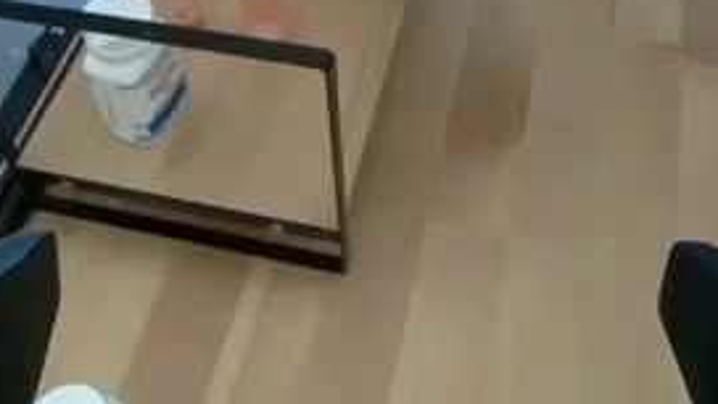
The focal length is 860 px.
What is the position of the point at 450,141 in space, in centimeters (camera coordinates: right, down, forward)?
(5.6, -3.9, 54.7)

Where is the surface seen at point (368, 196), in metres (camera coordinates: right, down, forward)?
(0.004, -0.004, 0.526)

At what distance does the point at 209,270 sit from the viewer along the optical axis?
499 mm

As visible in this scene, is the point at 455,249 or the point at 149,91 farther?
the point at 455,249

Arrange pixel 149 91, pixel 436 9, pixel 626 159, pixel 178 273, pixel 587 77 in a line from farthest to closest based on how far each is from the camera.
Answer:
1. pixel 436 9
2. pixel 587 77
3. pixel 626 159
4. pixel 178 273
5. pixel 149 91

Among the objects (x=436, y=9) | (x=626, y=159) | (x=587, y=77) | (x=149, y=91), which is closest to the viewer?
(x=149, y=91)

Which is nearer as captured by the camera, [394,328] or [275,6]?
[394,328]

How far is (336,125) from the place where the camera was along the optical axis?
0.382 metres

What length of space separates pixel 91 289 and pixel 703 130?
38.6cm

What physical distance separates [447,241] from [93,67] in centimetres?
22.4

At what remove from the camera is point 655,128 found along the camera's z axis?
21.63 inches

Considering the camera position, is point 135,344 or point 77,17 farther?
point 135,344

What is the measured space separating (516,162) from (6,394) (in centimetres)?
46.9

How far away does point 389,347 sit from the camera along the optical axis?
473mm

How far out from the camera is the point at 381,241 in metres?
0.509

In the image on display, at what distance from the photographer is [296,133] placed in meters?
0.497

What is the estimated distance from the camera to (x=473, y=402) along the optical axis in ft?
1.498

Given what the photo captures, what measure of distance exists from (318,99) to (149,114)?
102mm

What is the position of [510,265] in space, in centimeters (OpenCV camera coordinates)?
(8.5, 3.5, 49.9)

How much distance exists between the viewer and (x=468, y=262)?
50.0 centimetres

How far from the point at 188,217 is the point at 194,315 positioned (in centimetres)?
6.2

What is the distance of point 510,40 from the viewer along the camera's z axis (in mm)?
591

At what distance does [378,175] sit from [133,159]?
15.0 cm
